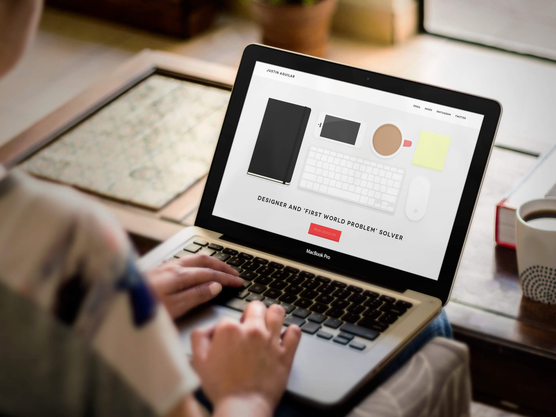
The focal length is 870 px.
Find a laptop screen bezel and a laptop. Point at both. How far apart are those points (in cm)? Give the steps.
Laptop screen bezel: at (339, 257), depth ~ 101.9 cm
Laptop: at (337, 208), depth ~ 102.1 cm
Difference across the image ~ 5.7 cm
Depth difference = 102.1 - 101.9 = 0.2 cm
Distance = sqrt(difference across the image**2 + depth difference**2) = sqrt(5.7**2 + 0.2**2) = 5.7 cm
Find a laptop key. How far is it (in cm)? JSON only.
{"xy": [360, 331], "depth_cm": 93.0}
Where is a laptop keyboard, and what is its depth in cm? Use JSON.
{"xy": [305, 297], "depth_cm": 98.0}
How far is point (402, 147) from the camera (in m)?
1.01
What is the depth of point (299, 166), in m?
1.04
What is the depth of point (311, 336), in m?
0.93
